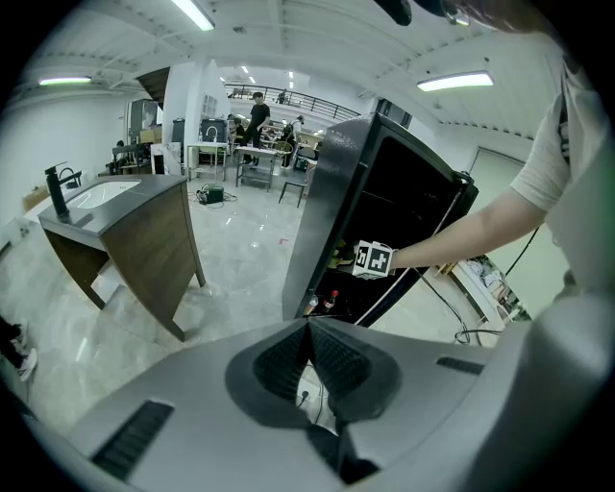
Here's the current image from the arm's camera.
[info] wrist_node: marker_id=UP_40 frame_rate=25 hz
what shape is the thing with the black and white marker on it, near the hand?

it's boxy, like a cube.

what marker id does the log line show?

UP_40

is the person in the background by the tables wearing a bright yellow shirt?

no, it's dark

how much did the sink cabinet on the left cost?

i can't tell the price of the sink cabinet from a photo.

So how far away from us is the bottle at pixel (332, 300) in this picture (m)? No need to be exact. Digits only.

0.7

